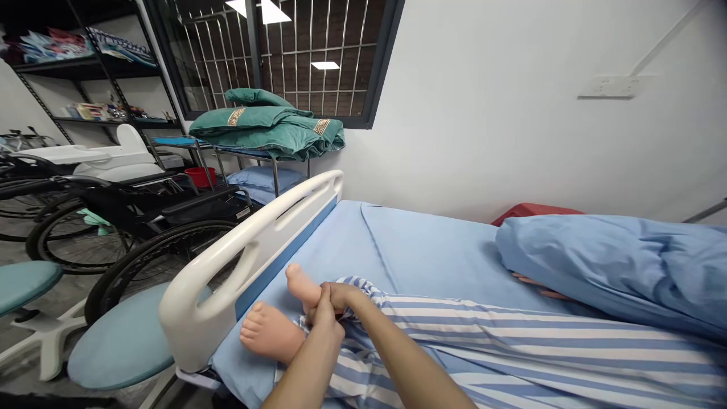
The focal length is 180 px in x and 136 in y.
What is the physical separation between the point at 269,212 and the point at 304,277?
0.660ft

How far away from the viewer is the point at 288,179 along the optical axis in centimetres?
122.2

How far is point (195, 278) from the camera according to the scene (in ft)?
0.665

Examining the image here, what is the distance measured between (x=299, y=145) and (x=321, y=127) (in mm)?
212

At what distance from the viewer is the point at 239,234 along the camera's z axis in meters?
0.272

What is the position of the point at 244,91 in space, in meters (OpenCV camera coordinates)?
(-0.610, -0.779, 0.791)

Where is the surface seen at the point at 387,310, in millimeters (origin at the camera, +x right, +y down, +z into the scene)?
(45, 291, 391)

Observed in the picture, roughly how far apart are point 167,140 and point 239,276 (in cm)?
205.8

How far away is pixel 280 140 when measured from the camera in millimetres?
743

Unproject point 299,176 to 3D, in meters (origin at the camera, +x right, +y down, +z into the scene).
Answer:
(-0.513, -0.304, 1.350)

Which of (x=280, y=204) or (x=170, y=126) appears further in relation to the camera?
(x=170, y=126)

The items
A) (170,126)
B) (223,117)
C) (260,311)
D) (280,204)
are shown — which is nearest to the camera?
(260,311)

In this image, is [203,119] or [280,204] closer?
[280,204]

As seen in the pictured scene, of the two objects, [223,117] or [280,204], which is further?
[223,117]

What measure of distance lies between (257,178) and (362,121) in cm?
89.1

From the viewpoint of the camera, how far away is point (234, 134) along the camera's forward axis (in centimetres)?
91.1

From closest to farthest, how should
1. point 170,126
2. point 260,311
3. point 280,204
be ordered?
point 260,311, point 280,204, point 170,126

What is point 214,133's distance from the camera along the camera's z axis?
893 mm

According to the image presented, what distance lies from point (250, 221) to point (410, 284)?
49.2 cm

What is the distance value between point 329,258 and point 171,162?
2.025m

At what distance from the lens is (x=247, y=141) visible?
87.6cm

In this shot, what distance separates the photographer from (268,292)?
1.346ft

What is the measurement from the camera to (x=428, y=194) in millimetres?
1629
